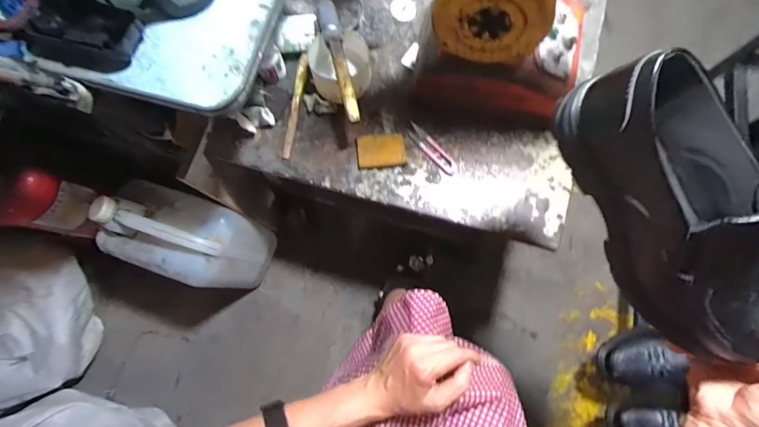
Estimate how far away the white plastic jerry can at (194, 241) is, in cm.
75.1
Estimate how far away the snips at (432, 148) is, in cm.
55.9
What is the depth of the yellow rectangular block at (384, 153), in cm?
55.8
